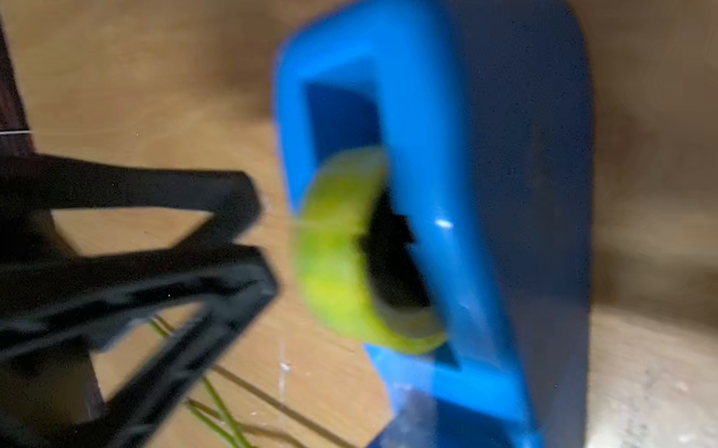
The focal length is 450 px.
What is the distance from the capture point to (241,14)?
0.638 feet

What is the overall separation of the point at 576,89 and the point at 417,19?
42 millimetres

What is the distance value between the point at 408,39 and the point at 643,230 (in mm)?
66

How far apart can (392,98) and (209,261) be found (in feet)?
0.182

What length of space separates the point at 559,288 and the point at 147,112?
263mm

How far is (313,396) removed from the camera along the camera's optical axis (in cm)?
21.1

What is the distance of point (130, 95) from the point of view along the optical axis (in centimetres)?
29.6

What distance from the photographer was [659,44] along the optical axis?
0.090 meters

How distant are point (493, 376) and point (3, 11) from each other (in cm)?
58.9

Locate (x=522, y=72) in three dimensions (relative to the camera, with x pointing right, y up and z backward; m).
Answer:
(0.030, 0.026, -0.083)

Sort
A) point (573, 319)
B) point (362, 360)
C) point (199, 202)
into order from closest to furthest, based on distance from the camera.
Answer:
point (573, 319), point (199, 202), point (362, 360)

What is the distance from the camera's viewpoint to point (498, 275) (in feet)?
0.268

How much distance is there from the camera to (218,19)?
0.207 m

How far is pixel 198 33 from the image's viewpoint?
0.222 m

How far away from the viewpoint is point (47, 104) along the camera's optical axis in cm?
44.8

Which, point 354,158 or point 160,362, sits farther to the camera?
point 160,362

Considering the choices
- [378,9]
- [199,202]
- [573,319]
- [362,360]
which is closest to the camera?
[378,9]

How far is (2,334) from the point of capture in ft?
0.312

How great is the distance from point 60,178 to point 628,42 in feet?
0.480

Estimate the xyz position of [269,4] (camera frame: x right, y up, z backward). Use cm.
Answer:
(-3.2, 7.6, -18.0)

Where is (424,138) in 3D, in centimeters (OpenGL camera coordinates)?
(1.1, 1.3, -7.5)

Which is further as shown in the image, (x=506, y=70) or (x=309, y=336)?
(x=309, y=336)

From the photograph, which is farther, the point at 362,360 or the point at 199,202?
the point at 362,360
